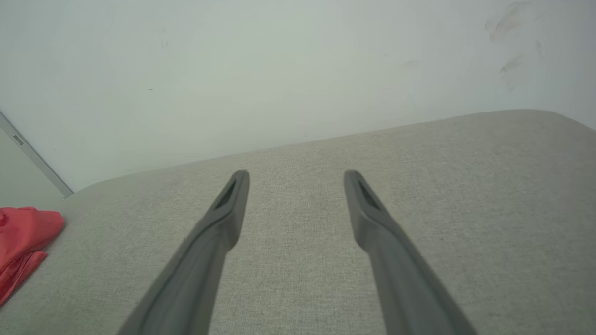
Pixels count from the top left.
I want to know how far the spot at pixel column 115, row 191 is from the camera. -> Approx. 51.6 centimetres
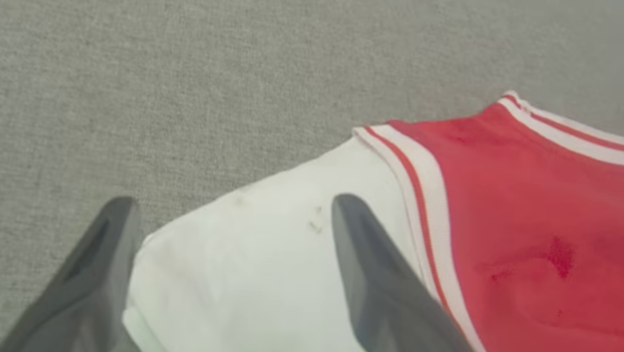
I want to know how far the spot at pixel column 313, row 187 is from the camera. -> Approx. 20.2 centimetres
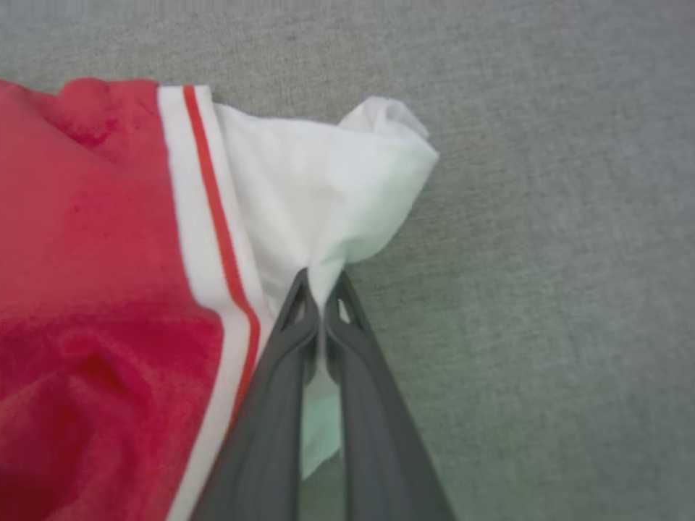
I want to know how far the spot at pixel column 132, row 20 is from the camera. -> Approx. 12.1 centimetres
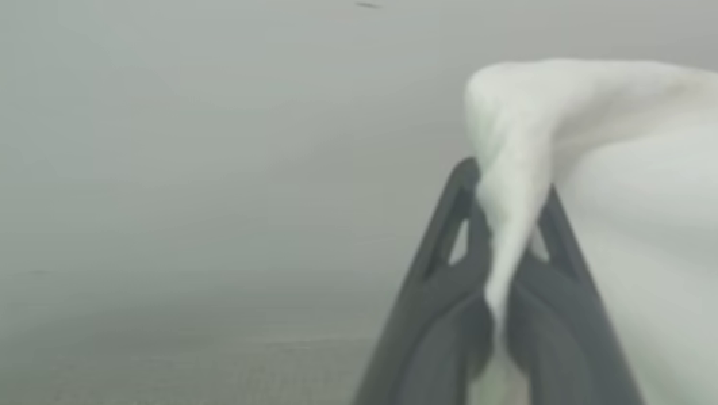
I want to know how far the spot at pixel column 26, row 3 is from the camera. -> Approx. 45.4 centimetres
